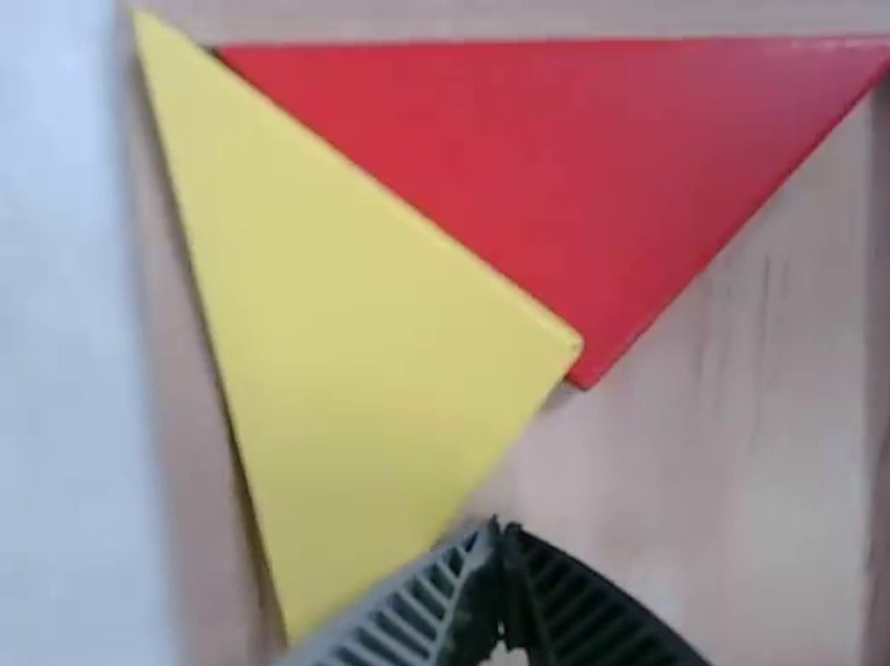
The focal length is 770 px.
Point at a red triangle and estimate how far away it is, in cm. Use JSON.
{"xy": [580, 171], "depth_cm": 11.2}
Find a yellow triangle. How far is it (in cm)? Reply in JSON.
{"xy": [360, 358], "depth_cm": 11.2}
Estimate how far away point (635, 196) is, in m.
0.113
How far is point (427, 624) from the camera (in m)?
0.102
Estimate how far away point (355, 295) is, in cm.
11.1
